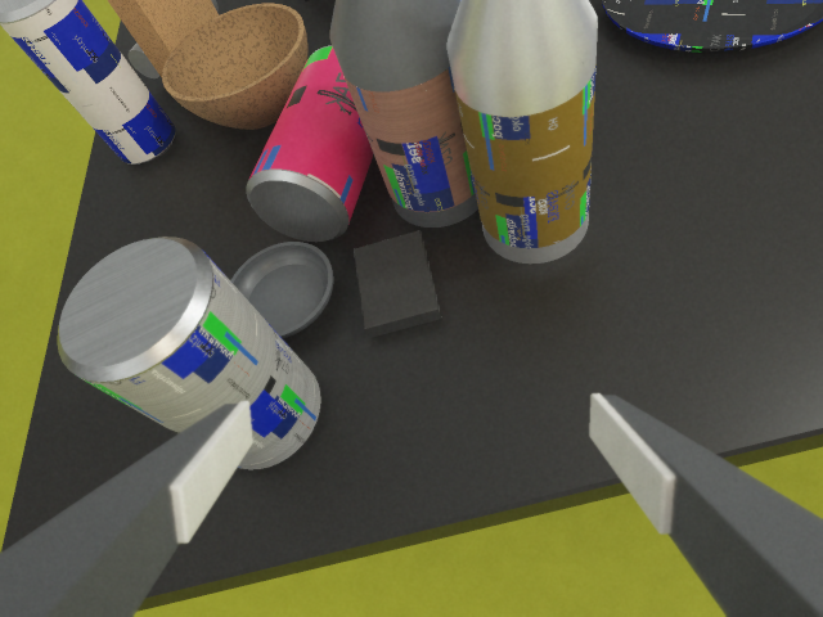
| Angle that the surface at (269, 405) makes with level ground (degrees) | 90 |
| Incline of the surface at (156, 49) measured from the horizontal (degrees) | 90 |
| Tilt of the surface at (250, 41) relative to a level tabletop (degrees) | 63 |
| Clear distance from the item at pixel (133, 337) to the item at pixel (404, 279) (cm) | 4 |
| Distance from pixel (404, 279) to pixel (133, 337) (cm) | 16 |
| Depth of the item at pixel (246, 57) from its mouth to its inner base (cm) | 5 |
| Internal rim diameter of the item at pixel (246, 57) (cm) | 11 |
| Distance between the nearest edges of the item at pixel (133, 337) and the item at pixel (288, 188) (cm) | 8 |
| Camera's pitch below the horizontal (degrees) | 56 |
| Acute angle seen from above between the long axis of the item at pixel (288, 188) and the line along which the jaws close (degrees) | 76 |
